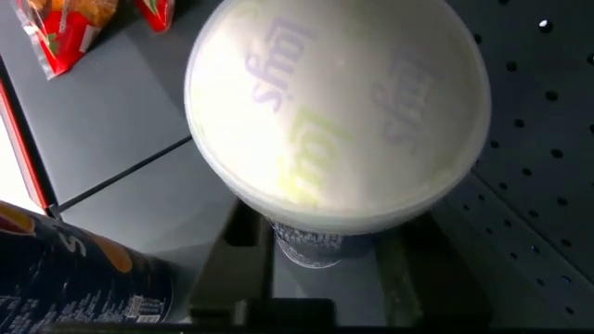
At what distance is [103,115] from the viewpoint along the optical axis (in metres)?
0.321

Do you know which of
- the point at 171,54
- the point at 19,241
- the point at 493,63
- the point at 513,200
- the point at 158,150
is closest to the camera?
the point at 19,241

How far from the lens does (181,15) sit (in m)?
0.393

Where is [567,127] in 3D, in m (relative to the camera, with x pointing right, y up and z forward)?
(0.152, 0.022, 0.171)

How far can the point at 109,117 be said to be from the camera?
32.1cm

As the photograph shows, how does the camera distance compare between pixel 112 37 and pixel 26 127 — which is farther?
pixel 112 37

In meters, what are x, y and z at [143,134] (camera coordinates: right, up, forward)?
(-0.154, 0.033, 0.312)

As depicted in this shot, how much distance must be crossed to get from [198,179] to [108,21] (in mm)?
259

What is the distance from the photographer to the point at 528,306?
0.244 metres

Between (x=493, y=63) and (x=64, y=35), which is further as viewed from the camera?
(x=64, y=35)

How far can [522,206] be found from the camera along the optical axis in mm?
220

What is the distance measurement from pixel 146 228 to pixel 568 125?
1.015ft

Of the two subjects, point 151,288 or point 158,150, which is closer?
point 151,288

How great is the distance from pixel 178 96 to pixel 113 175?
0.106 metres

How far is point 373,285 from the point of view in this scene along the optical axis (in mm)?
250

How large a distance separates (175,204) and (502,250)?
28.4cm

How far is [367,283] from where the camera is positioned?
0.251 m

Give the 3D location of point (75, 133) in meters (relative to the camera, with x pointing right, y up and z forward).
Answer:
(-0.222, 0.035, 0.311)

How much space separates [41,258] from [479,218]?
11.39 inches

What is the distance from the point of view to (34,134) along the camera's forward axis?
1.012 ft

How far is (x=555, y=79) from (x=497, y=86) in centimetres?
3.1

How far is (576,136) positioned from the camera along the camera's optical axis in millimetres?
170

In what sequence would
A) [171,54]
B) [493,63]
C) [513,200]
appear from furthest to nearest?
1. [171,54]
2. [513,200]
3. [493,63]
